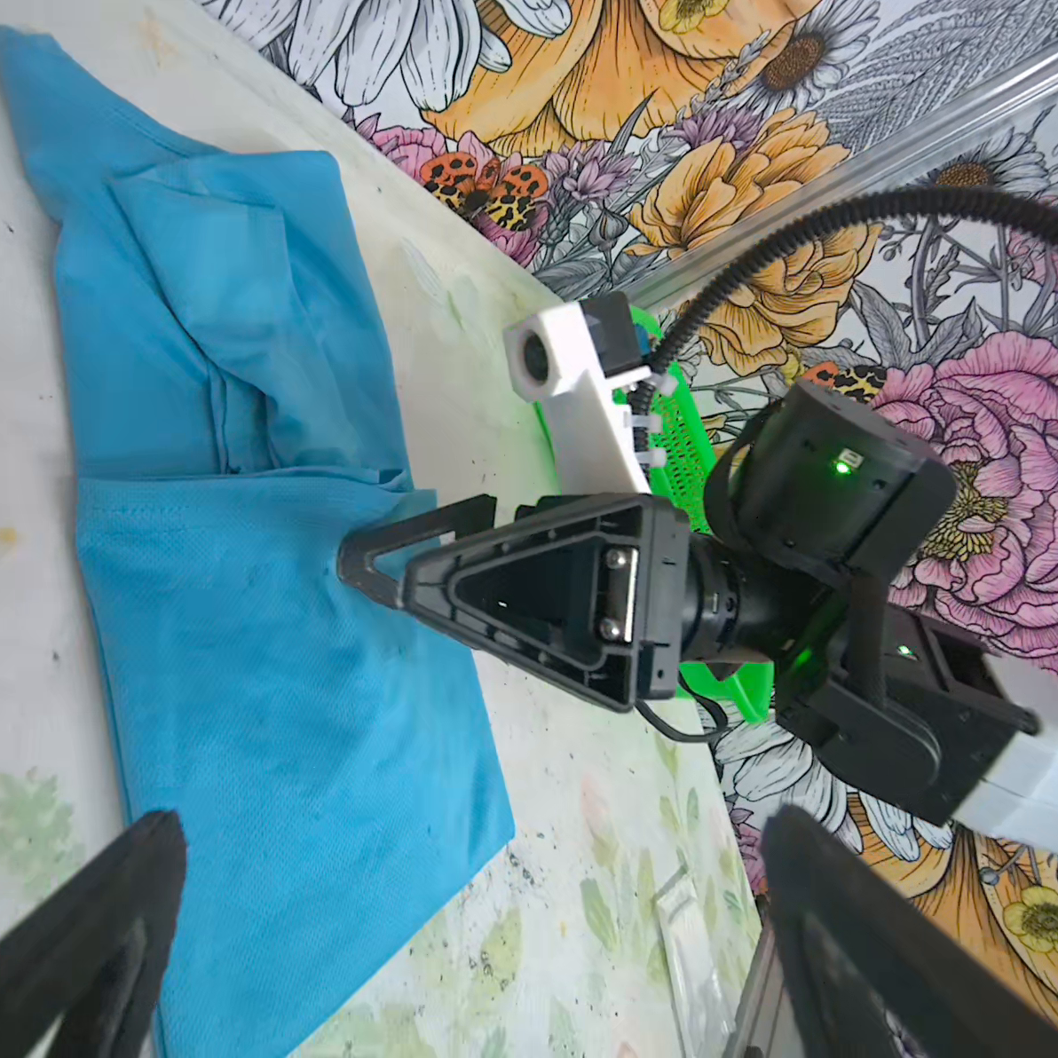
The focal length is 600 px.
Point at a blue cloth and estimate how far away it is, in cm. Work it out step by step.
Position in the image: (299, 715)
Endpoints: (201, 144), (348, 995)
Span in the image = sqrt((348 - 201)**2 + (995 - 144)**2) = 864 px
True span ~ 35.7 cm
Depth = focal length * true span / span in the image = 600 * 35.7 / 864 = 24.8 cm
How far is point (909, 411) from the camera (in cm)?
66.4
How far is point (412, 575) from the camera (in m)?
0.177
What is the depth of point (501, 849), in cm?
33.4
